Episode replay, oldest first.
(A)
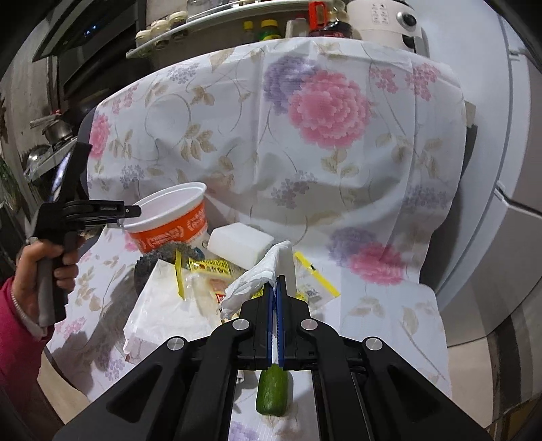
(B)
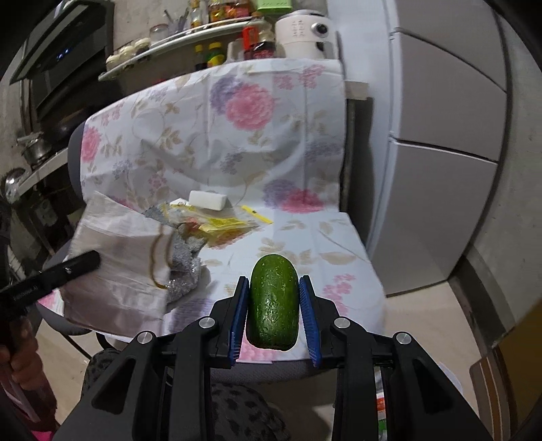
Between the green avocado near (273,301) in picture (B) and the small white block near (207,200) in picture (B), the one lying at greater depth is the small white block.
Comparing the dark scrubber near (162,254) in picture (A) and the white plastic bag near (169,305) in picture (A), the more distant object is the dark scrubber.
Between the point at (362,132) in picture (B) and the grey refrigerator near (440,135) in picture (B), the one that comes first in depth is the grey refrigerator near (440,135) in picture (B).
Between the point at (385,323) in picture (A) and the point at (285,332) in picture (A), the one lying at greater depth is the point at (385,323) in picture (A).
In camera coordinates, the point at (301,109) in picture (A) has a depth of 9.5 inches.
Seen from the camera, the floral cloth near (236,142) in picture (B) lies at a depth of 16.5 inches.
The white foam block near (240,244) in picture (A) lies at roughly 10.1 inches from the camera.
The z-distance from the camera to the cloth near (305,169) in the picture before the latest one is 10.7 inches.
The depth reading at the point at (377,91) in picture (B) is 15.7 inches.
